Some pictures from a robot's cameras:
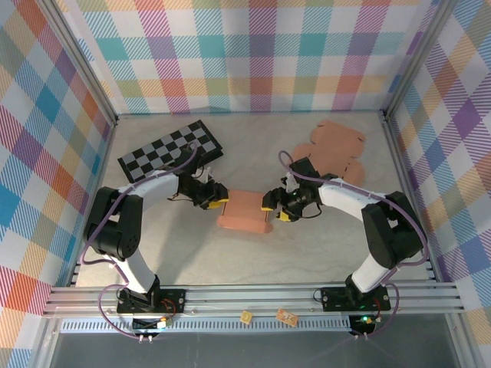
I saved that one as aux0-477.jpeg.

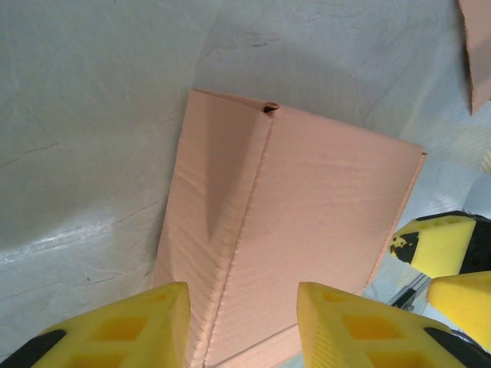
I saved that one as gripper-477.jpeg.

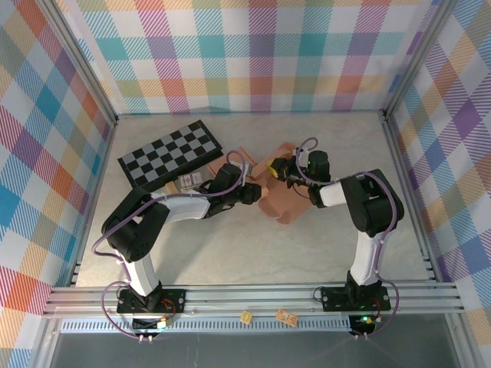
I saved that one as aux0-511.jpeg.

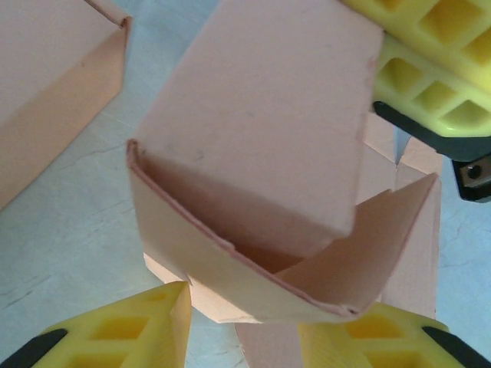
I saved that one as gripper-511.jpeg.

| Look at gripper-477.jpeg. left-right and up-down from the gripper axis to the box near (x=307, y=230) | Right 2.7 cm; up 0.0 cm. |
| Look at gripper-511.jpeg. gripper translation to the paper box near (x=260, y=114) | Right 0.3 cm; up 6.0 cm; back 1.3 cm. |
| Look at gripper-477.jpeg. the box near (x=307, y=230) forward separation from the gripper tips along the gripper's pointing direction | 3.6 cm. |
